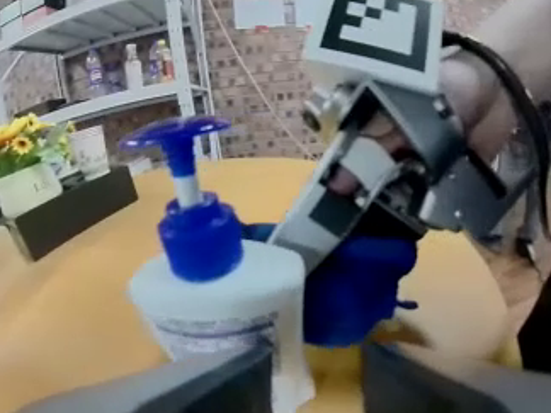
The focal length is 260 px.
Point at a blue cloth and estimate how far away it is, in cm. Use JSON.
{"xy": [351, 291], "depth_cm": 13.6}
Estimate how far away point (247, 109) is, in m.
1.495
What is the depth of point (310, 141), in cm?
167.1
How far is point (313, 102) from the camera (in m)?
0.161
